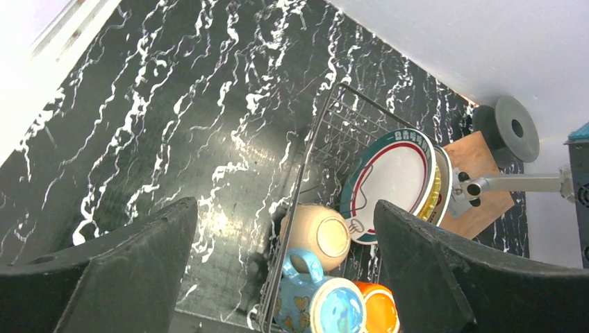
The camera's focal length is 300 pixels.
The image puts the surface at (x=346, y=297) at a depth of 14.5 inches.
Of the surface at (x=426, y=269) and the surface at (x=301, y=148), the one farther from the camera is the surface at (x=301, y=148).
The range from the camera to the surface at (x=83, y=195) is 15.4 inches.
